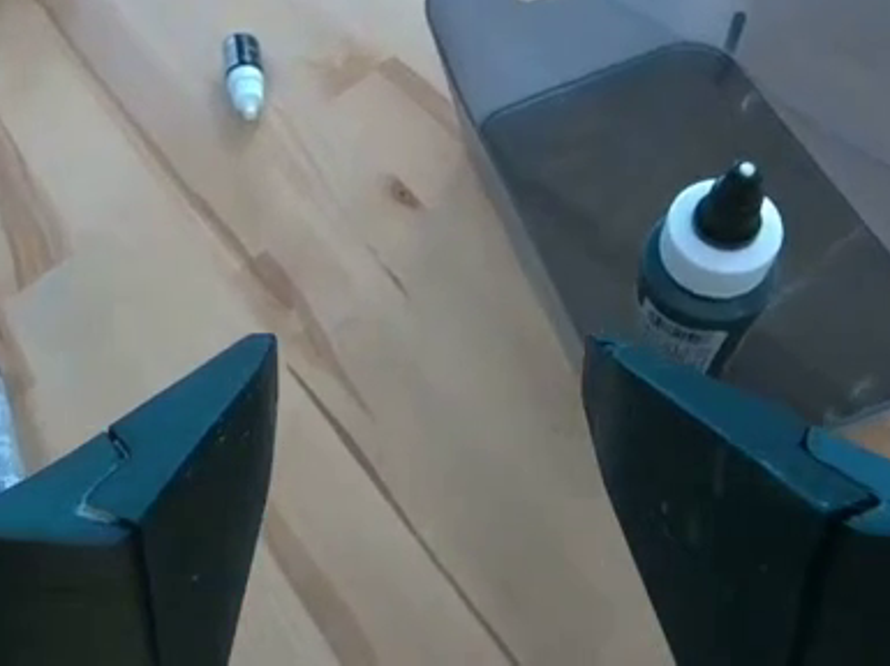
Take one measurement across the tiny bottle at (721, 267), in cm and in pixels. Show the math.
Actual size ≈ 3.5 cm
Opposite edges: (659, 225), (768, 300)
Size in the image = sqrt((768 - 659)^2 + (300 - 225)^2) = 132 px
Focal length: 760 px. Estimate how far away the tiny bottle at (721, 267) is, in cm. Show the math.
Distance from the camera = focal length * actual size / size in the image = 760 * 3.5 / 132 = 20.2 cm
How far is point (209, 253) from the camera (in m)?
0.336
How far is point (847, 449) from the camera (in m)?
0.071
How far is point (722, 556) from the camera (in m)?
0.075
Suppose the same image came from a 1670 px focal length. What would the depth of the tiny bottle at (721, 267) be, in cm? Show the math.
Distance from the camera = focal length * actual size / size in the image = 1670 * 3.5 / 132 = 44.3 cm
